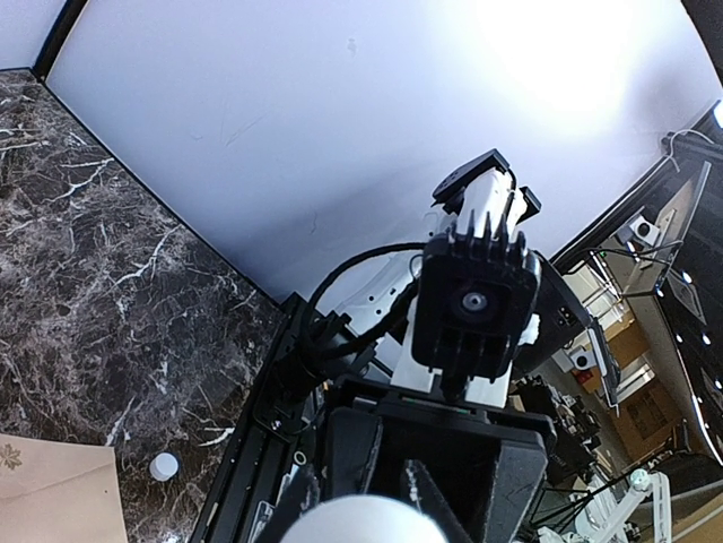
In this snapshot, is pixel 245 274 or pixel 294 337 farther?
pixel 245 274

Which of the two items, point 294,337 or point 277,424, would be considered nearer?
point 277,424

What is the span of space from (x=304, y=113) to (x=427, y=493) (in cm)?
60.0

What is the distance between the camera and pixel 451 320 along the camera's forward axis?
0.408 feet

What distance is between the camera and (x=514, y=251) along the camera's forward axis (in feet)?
0.350

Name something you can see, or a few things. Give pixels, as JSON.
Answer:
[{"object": "small faint emblem", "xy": [8, 457]}]

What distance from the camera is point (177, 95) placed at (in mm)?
583

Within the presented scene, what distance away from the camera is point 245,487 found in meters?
0.376

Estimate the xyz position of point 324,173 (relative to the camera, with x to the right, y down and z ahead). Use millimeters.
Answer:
(-45, -163, 623)

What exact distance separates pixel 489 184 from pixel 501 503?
0.357 m

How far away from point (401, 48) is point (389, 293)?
37.4 centimetres

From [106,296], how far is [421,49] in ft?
1.831

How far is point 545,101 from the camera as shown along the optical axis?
529mm

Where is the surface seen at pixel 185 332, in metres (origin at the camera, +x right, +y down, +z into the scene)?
(-0.214, 0.076, 0.467)

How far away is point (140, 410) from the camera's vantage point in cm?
34.6

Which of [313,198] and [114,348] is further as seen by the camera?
[313,198]

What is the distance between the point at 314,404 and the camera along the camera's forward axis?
549 millimetres

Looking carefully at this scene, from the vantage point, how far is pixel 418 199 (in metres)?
0.625
